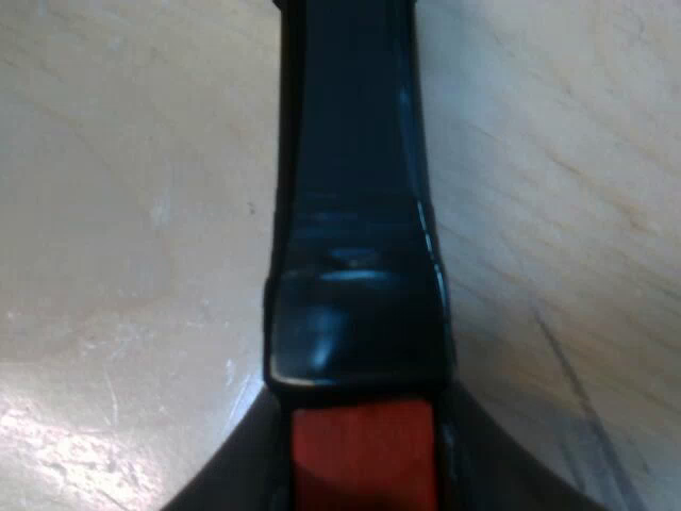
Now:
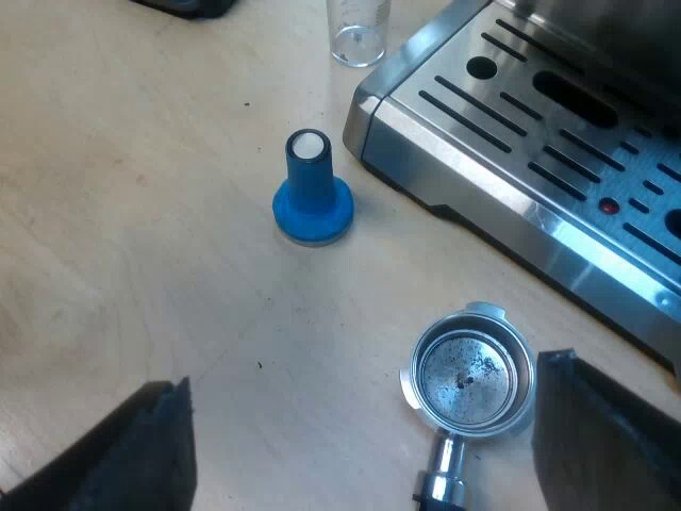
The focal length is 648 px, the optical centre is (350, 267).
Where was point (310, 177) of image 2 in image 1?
out of view
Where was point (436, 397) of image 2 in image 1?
out of view
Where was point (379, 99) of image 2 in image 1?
out of view
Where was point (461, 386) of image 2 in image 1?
out of view
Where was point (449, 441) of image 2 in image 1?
out of view
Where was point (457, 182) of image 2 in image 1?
out of view
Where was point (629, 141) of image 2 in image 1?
out of view
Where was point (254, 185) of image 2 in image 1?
out of view
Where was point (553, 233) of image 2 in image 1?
out of view
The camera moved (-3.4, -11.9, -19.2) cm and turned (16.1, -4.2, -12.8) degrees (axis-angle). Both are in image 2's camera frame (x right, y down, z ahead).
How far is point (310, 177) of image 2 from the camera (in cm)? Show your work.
In image 1: out of view, so can't triangulate
Depth ≈ 36.4 cm
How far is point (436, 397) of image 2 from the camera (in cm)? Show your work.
In image 1: out of view, so can't triangulate
Depth ≈ 31.9 cm
